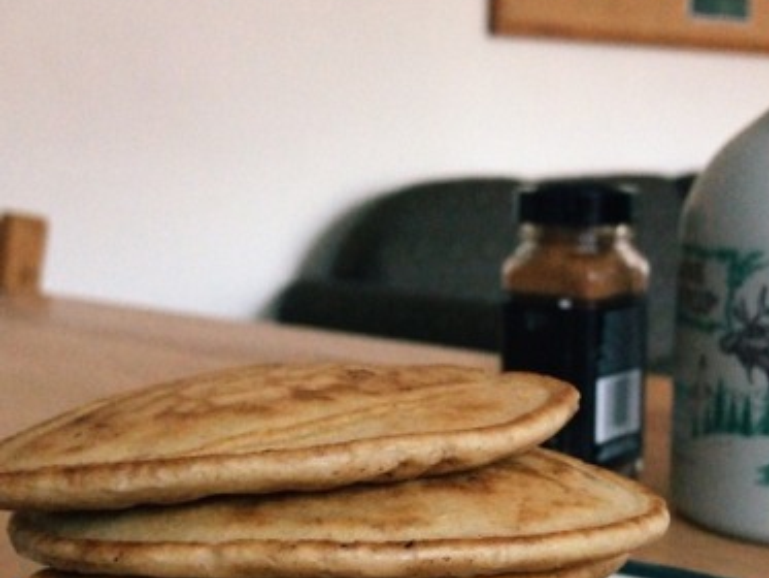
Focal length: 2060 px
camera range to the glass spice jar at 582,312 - 65.9 cm.
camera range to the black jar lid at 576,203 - 65.9 cm.
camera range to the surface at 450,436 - 47.3 cm.
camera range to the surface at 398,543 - 45.4 cm.
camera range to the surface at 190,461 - 45.8 cm.
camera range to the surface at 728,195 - 62.5 cm.
